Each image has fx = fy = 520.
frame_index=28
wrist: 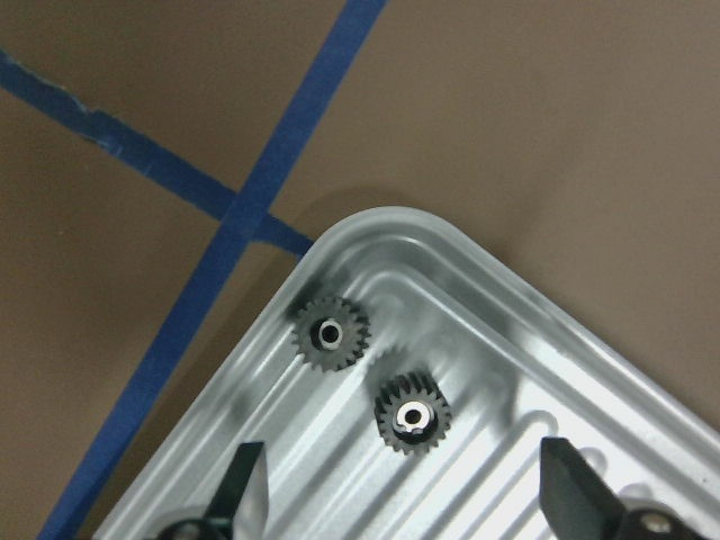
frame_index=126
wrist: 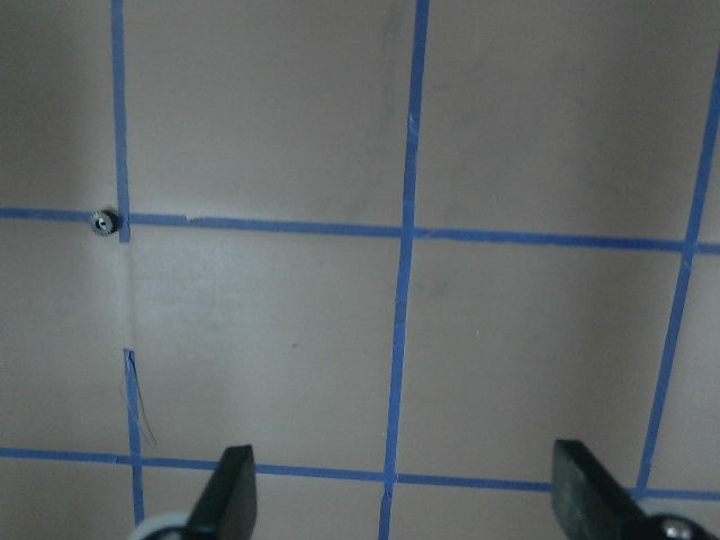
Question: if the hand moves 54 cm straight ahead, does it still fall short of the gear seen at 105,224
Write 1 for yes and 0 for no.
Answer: 0

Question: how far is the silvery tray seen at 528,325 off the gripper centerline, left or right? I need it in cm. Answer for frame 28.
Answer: 3.9 cm to the right

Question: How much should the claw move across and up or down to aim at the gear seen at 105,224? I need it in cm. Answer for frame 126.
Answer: 23.6 cm to the left; 6.4 cm up

